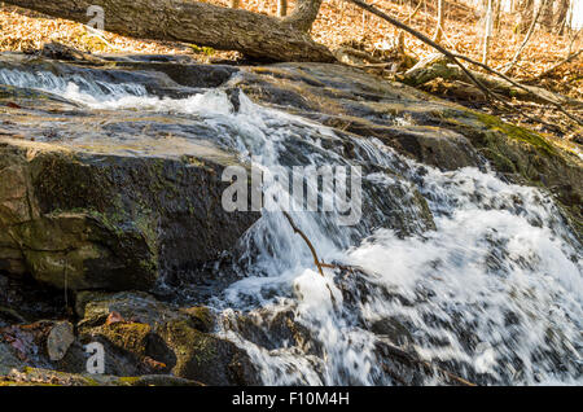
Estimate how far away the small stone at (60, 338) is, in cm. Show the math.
Endpoints: (71, 323), (49, 358)
Real size ≈ 23.2 cm
Apparent size = √((71 - 49)² + (358 - 323)²) = 41 px
Focal length ≈ 490 px
Depth = focal length × real size / apparent size = 490 × 23.2 / 41 = 277.3 cm
